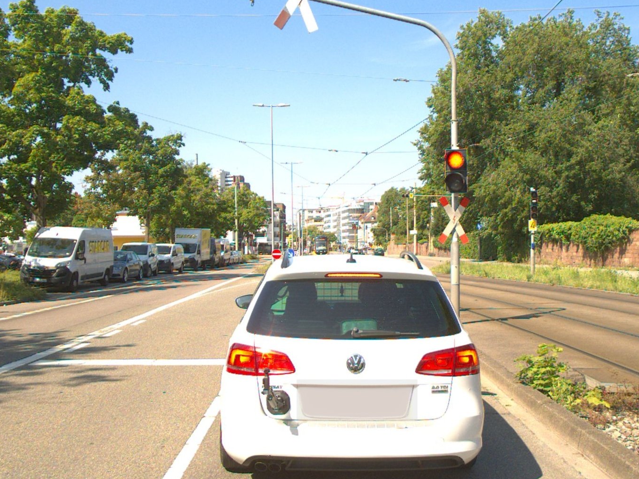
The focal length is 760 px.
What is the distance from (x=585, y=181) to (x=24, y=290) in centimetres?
3725

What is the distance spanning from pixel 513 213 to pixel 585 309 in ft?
130

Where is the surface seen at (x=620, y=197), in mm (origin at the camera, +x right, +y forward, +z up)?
(24571, 61583, 3310)

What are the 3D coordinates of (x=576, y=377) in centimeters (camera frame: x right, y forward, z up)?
(273, 804, -140)

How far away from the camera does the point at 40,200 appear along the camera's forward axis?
3559cm

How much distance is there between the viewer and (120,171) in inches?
1821

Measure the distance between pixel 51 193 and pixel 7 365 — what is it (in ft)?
82.7

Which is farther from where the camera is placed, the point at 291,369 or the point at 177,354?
the point at 177,354

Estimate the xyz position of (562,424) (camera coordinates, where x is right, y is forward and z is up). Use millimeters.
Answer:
(2028, 6302, -1475)

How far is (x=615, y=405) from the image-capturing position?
266 inches

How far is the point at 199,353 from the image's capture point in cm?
1102

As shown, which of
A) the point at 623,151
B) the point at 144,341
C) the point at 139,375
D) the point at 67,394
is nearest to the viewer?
the point at 67,394

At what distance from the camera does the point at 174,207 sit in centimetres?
6585

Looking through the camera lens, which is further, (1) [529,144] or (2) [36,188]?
(1) [529,144]

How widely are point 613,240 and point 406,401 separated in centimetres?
3617

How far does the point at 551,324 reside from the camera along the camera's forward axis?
516 inches

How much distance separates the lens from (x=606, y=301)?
59.6ft

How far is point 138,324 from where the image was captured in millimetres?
15404

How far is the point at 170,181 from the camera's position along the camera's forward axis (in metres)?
55.7

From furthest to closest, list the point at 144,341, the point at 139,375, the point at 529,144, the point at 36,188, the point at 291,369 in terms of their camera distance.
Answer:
the point at 529,144, the point at 36,188, the point at 144,341, the point at 139,375, the point at 291,369

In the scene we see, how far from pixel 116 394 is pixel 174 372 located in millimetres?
1551

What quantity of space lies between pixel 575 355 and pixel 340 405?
602cm

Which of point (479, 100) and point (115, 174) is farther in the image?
point (479, 100)
